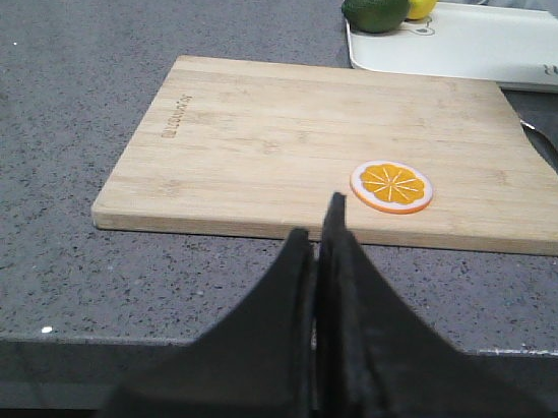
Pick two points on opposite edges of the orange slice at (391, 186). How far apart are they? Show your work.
Physical size ≈ 5.8 cm
Endpoints: (351, 178), (432, 196)
Apparent size = √((432 - 351)² + (196 - 178)²) = 83 px
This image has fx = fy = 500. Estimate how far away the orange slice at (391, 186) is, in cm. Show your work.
Distance = focal length · physical size / apparent size = 500 · 5.8 / 83 = 34.9 cm
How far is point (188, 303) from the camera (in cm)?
27.8
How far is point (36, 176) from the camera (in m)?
0.36
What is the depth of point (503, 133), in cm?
43.7
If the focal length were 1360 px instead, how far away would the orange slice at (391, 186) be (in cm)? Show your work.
Distance = focal length · physical size / apparent size = 1360 · 5.8 / 83 = 95.0 cm
